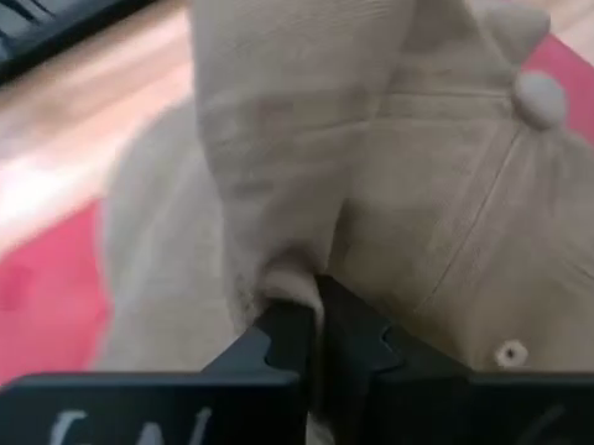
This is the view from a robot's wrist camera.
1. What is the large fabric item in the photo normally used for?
Wearing on the head
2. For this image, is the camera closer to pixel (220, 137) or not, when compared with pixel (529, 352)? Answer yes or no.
Yes.
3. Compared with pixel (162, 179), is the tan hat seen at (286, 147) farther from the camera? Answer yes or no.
No.
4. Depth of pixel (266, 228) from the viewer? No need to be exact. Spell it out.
Nine centimetres.
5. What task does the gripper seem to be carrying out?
Picking up a cap
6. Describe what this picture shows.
A black gripper pinches the fabric of a tan cap over a surface with a red-pink area and a blurry wood-toned area.
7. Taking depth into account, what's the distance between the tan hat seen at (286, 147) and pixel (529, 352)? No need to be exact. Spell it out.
Ten centimetres.
